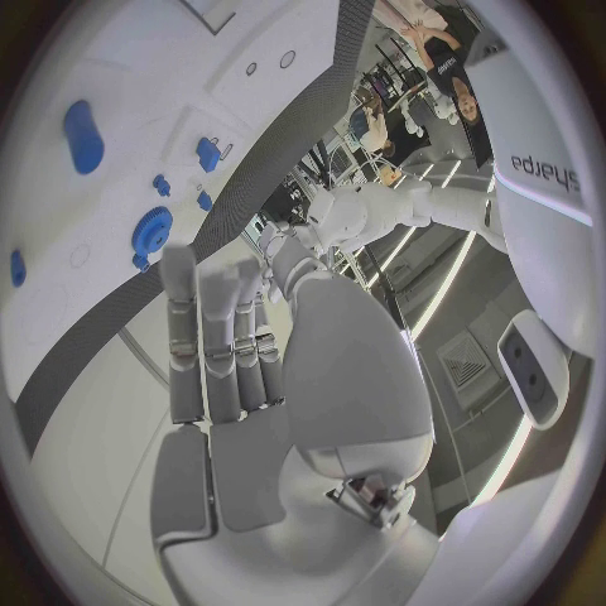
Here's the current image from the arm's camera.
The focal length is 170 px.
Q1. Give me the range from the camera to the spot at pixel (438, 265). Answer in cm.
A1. 254.8 centimetres

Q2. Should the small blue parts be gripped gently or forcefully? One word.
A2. Gently

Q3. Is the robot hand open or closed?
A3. The hand is open, with its fingers extended.

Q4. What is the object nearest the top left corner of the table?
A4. It is a smooth, rounded blue cylinder-like piece.

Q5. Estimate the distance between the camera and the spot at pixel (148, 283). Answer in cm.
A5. 26.0 centimetres

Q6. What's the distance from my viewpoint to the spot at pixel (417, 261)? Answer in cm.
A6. 302.8 centimetres

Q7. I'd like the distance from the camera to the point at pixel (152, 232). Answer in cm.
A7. 15.9 centimetres

